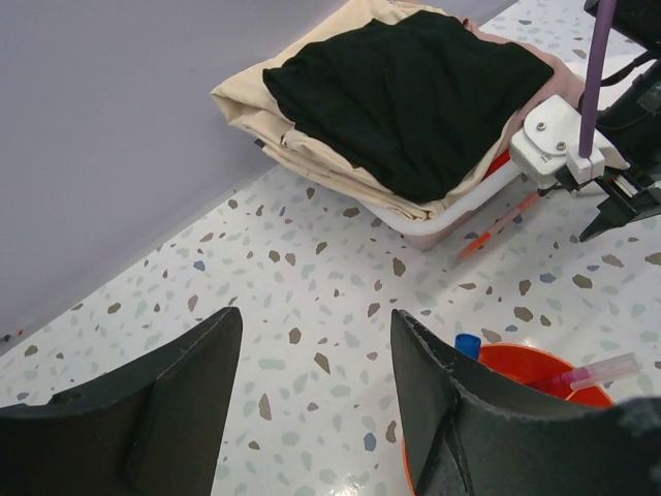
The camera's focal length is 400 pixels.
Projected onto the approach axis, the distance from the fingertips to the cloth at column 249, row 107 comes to 36.5 centimeters.
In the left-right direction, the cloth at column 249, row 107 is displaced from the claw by 9.4 centimeters left.
